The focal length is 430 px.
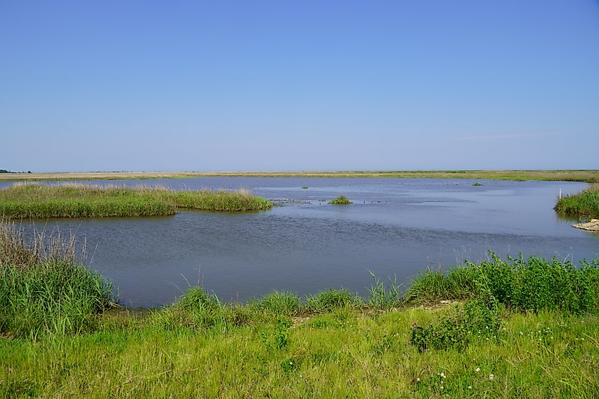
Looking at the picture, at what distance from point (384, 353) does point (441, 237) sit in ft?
50.1

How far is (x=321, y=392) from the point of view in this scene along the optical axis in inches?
169

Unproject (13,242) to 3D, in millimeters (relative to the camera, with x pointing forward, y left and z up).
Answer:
(10055, 6684, -1012)

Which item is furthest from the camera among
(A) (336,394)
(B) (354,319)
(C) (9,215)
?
(C) (9,215)

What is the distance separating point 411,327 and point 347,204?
29440mm

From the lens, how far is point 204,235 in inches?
790

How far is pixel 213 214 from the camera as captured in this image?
2881cm

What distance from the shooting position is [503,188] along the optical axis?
60.2 metres

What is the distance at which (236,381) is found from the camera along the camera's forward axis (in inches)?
181

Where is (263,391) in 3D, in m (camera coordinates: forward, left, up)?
(4.32, 0.36, -1.93)

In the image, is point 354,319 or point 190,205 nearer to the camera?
point 354,319

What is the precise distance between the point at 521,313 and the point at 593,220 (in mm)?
19502

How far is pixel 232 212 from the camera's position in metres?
29.7

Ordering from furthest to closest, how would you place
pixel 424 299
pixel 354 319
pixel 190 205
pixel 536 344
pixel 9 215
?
pixel 190 205, pixel 9 215, pixel 424 299, pixel 354 319, pixel 536 344

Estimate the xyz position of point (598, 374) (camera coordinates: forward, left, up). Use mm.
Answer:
(4184, -2912, -1705)

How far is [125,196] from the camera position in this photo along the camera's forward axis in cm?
3023

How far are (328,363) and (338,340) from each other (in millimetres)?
909

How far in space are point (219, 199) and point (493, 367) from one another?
27518 mm

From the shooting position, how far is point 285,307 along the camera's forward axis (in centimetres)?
835

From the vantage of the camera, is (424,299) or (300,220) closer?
(424,299)

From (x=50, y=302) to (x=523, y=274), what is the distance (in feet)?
28.7

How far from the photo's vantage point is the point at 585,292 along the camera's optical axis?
7.04 m

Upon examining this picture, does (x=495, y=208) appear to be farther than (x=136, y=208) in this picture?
Yes
